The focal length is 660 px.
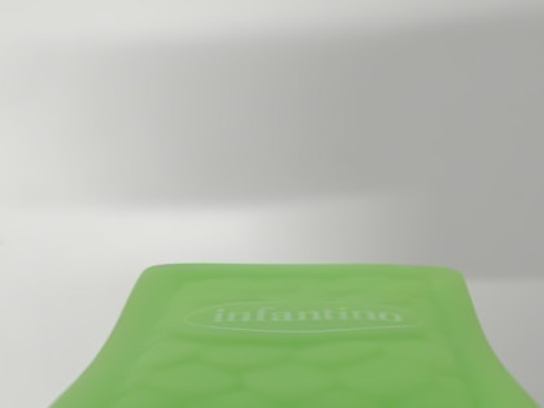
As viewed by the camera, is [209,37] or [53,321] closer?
[209,37]

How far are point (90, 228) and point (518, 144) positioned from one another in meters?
0.134

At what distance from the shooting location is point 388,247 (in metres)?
0.205

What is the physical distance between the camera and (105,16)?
0.195 meters

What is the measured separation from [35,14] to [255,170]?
76 mm

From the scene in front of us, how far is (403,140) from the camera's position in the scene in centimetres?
19.8

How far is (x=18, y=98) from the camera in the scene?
0.202m

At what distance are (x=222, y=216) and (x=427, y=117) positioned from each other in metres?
0.069

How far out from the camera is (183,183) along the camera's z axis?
20.5 cm

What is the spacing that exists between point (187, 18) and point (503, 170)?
103 mm

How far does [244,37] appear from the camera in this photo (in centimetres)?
19.4

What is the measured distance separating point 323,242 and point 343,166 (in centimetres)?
2.5

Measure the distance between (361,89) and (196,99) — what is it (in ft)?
0.160

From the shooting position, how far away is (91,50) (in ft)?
0.649

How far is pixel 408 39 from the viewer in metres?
0.191

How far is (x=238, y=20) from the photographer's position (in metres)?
0.193

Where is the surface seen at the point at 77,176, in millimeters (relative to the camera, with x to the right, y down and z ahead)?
(-59, -8, 207)

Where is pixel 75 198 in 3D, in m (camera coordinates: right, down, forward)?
(-0.060, -0.002, 0.208)

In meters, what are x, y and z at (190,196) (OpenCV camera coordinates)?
(-0.025, -0.002, 0.206)

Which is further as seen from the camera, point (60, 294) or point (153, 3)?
point (60, 294)
